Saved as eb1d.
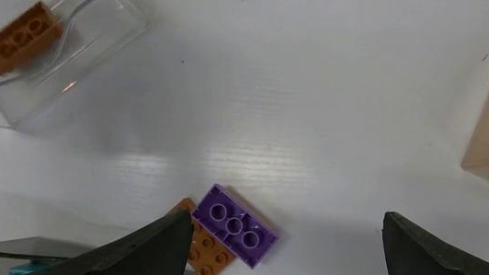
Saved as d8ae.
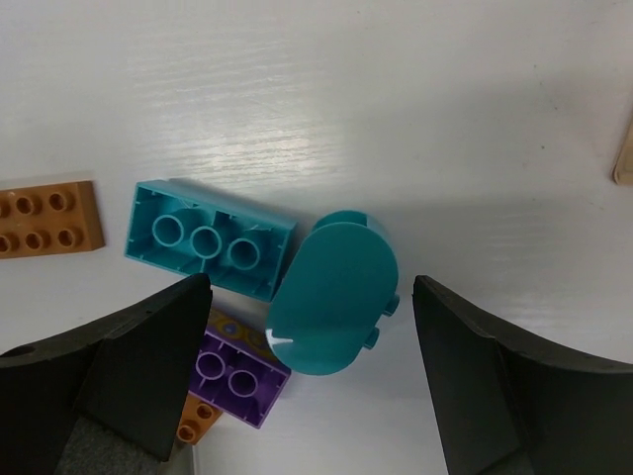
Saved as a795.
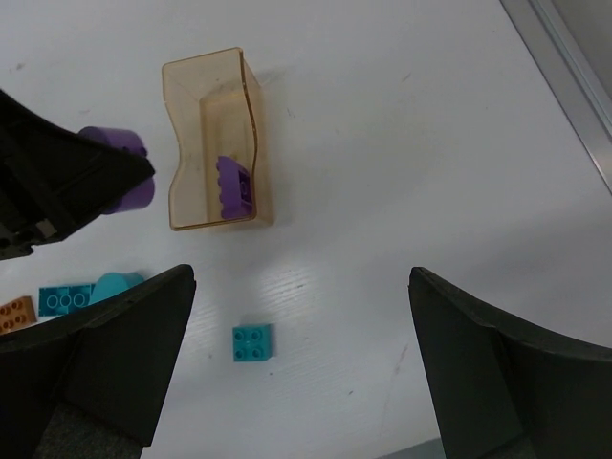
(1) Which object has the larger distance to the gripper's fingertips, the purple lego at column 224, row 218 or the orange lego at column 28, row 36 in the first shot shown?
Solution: The orange lego
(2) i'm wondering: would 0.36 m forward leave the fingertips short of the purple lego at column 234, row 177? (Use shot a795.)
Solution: No
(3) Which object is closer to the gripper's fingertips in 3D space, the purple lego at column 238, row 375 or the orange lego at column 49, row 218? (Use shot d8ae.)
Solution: The purple lego
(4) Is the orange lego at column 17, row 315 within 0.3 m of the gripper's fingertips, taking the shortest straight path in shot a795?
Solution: No
